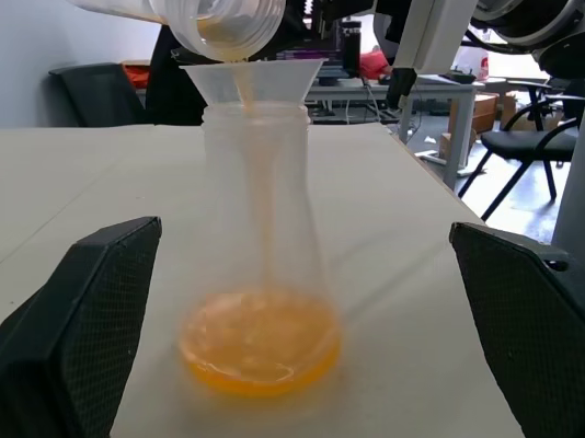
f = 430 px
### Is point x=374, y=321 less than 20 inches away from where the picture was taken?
Yes

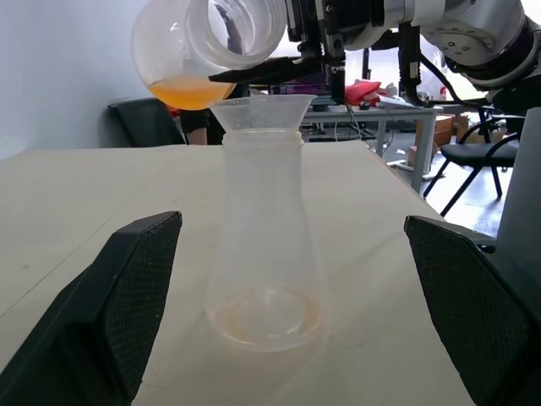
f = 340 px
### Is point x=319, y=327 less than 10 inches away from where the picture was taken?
Yes

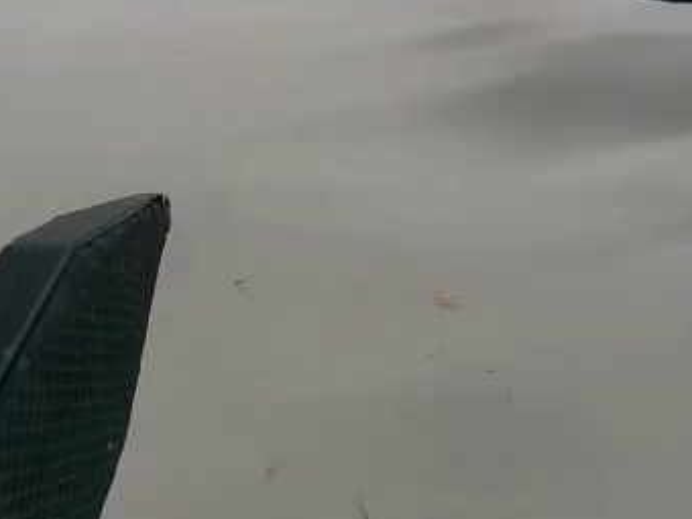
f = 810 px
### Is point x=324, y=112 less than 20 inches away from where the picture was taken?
Yes

